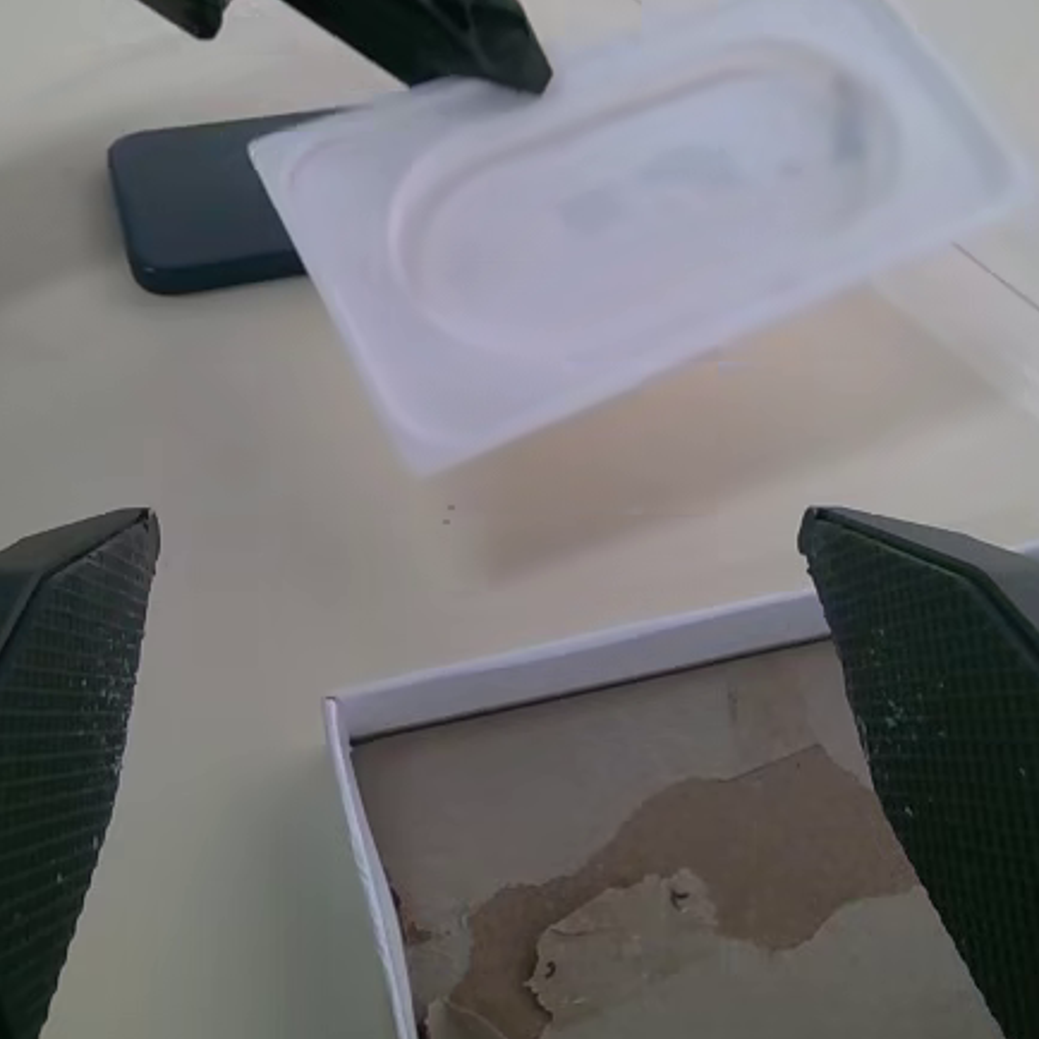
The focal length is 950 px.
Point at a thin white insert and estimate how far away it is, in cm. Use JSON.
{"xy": [652, 202], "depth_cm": 22.1}
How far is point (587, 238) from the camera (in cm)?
21.8
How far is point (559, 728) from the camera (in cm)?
19.1
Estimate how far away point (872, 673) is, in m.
0.088
